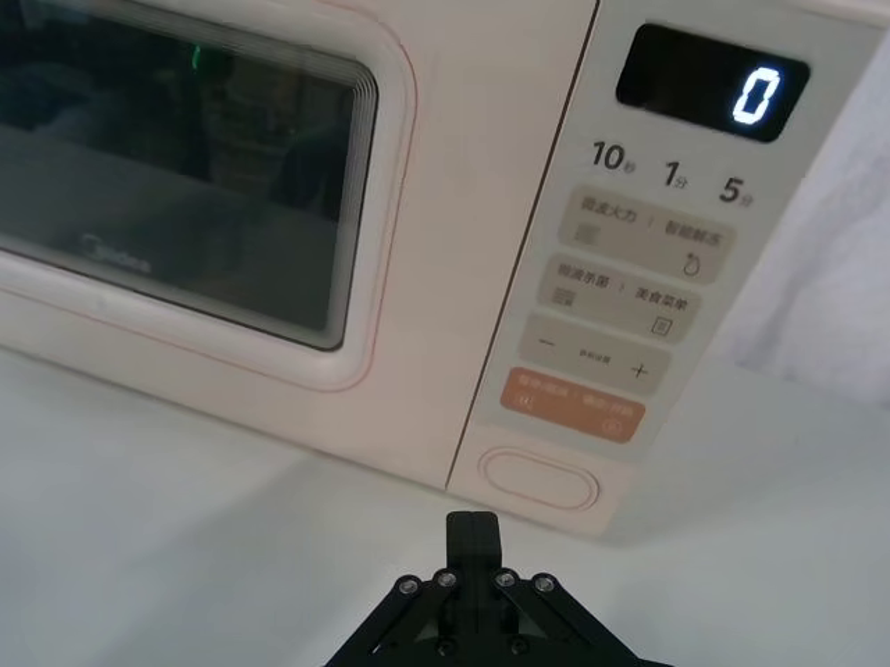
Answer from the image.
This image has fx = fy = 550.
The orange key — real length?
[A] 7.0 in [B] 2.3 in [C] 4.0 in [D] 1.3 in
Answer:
[B] 2.3 in
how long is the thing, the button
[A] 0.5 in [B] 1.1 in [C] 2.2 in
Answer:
[C] 2.2 in
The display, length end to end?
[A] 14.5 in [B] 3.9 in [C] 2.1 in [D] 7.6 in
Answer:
[C] 2.1 in
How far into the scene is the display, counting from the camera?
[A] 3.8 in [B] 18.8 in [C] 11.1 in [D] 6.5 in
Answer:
[D] 6.5 in
